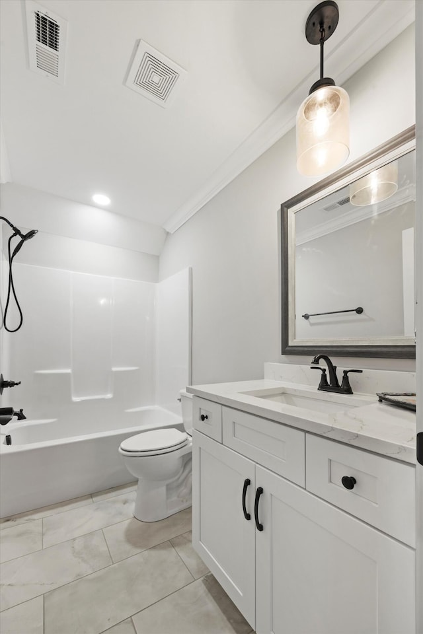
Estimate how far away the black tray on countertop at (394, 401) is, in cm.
98.1
